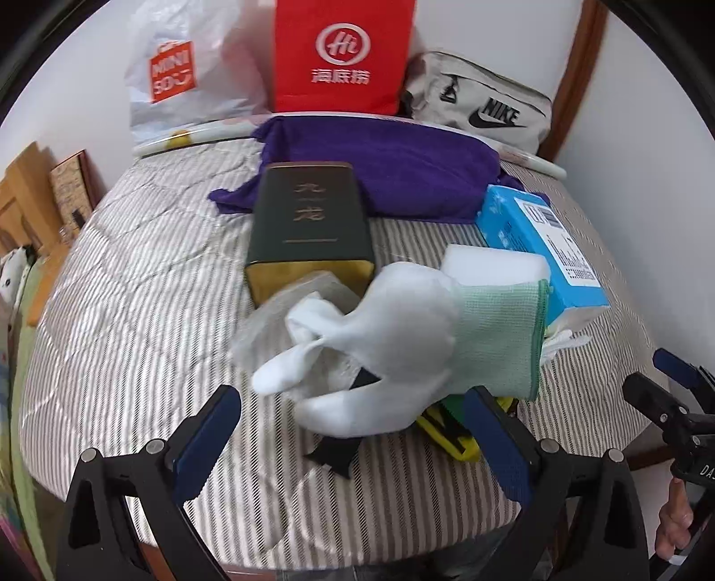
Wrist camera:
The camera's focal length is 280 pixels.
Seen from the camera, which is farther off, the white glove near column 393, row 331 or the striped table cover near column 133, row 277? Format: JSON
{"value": "striped table cover"}

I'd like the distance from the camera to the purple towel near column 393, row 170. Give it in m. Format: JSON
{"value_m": 0.32}

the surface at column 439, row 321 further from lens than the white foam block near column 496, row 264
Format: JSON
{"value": false}

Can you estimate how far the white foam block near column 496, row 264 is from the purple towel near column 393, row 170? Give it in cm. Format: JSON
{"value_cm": 22}

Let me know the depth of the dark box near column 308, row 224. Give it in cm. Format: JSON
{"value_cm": 16}

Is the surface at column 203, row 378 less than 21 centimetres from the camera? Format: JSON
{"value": true}

